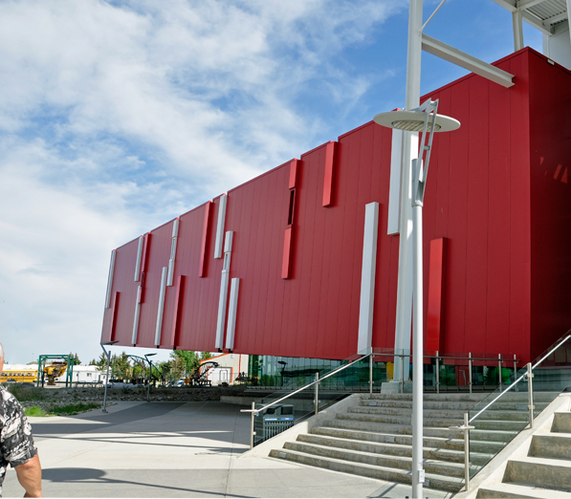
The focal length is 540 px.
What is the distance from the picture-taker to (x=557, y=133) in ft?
50.0

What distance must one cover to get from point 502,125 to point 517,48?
7.21m

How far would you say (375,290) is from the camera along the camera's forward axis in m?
18.3

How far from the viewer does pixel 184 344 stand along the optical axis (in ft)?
104

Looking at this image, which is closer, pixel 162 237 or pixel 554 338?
pixel 554 338

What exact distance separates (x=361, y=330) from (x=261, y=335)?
747 cm

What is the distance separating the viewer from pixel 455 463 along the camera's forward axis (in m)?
8.70

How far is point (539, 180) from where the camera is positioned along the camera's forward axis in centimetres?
1443

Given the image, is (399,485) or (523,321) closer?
(399,485)

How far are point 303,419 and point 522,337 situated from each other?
585 cm

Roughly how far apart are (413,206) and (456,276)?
29.2 ft

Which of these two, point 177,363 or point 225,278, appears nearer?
point 225,278

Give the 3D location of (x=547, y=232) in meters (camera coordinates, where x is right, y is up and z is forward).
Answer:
(6.96, 0.44, 14.42)

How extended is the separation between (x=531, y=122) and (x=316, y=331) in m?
10.7

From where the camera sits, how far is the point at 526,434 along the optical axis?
825 centimetres

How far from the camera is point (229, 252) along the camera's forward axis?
2811cm

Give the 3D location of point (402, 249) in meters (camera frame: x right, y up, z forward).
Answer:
(3.54, -0.02, 16.47)

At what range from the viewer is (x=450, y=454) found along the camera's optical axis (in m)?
8.82

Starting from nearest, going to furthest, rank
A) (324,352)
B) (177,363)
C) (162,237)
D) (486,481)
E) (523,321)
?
(486,481)
(523,321)
(324,352)
(162,237)
(177,363)

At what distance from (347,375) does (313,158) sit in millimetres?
11662

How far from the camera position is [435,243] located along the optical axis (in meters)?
16.2

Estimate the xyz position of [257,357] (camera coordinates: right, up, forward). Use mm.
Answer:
(-2173, -8421, 42428)

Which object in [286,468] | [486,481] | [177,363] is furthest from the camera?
[177,363]
